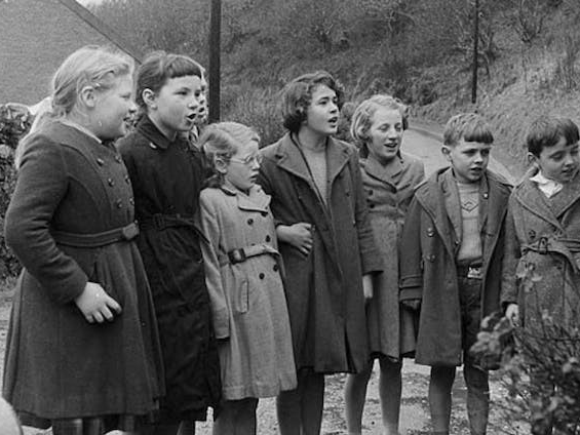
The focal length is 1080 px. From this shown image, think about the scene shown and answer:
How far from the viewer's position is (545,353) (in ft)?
9.11

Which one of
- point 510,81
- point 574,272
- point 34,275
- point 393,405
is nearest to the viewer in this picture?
point 34,275

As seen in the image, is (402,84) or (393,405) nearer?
(393,405)

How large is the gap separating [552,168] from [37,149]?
7.12 feet

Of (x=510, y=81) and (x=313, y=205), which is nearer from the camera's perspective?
(x=313, y=205)

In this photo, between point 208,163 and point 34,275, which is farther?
point 208,163

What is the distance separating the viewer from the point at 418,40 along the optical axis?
43543 millimetres

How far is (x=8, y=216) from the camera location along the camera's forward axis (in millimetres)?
3791

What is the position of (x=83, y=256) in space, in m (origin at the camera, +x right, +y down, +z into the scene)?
(-0.74, 0.14, 3.88)

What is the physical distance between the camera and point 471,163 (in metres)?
5.07

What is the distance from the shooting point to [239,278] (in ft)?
15.1

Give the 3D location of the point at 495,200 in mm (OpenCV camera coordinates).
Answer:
(965, -80, 5052)

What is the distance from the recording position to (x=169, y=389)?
425cm

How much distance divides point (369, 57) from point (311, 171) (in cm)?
4298

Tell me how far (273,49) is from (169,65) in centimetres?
5165

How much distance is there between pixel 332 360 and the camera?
4.93 meters

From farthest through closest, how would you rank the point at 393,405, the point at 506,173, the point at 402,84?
the point at 402,84 → the point at 506,173 → the point at 393,405

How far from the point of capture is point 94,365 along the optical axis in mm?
3832

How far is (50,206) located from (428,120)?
108 ft

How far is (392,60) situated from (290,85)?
38.7 m

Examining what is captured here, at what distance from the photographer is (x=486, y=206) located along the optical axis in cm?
506

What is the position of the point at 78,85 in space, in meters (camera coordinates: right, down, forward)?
(-0.78, -0.48, 3.98)

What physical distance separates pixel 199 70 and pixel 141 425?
1484 millimetres
